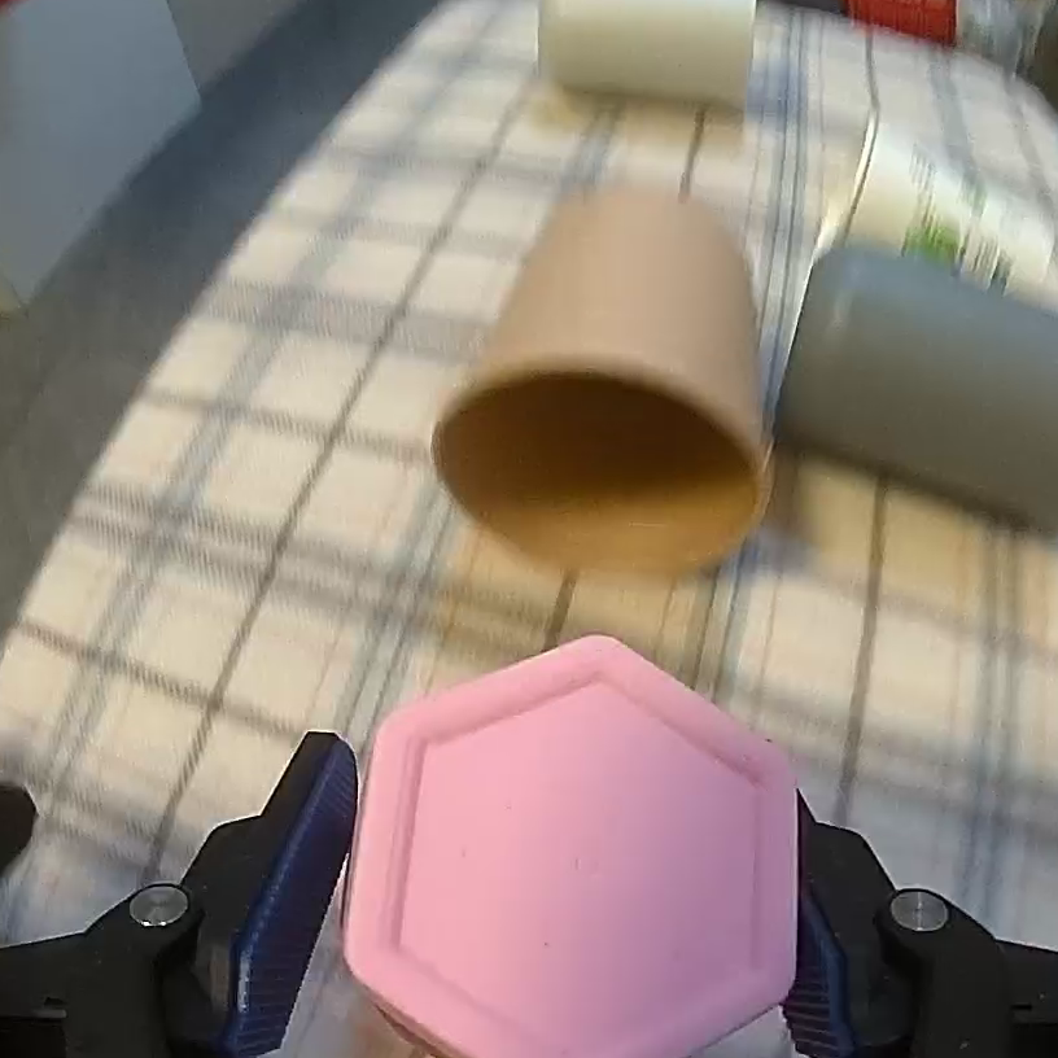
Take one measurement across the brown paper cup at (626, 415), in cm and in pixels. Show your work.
True size ~ 11.4 cm
Edges: (547, 560), (728, 232)
Size in pixels = sqrt((728 - 547)**2 + (560 - 232)**2) = 375 px
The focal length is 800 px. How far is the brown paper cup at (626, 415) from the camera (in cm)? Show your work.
Distance = focal length * true size / size in pixels = 800 * 11.4 / 375 = 24.3 cm
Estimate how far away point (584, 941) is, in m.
0.074
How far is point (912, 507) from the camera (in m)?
0.248
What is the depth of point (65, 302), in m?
1.073
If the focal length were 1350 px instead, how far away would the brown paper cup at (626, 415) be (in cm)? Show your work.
Distance = focal length * true size / size in pixels = 1350 * 11.4 / 375 = 41.0 cm
